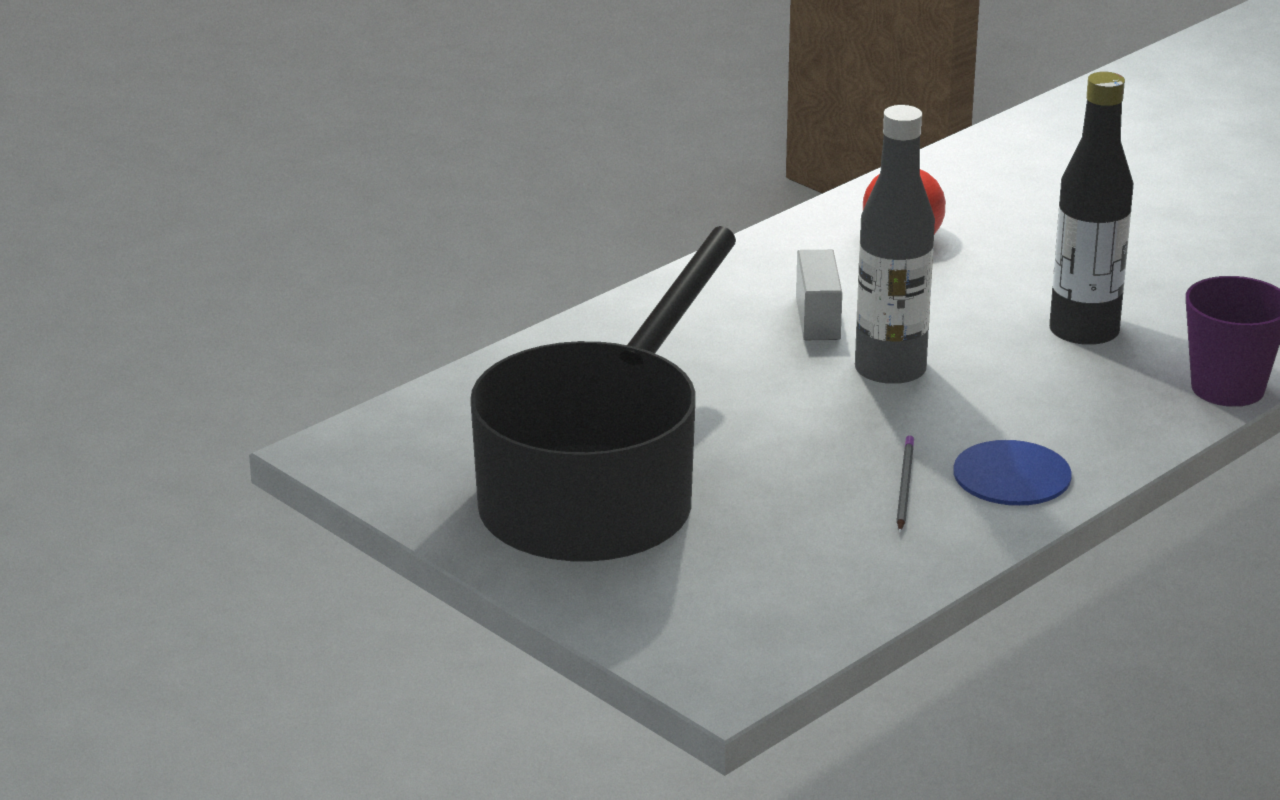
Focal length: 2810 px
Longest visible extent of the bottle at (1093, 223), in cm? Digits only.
24
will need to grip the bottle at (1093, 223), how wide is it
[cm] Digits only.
6
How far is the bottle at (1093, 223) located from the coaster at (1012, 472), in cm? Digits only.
25
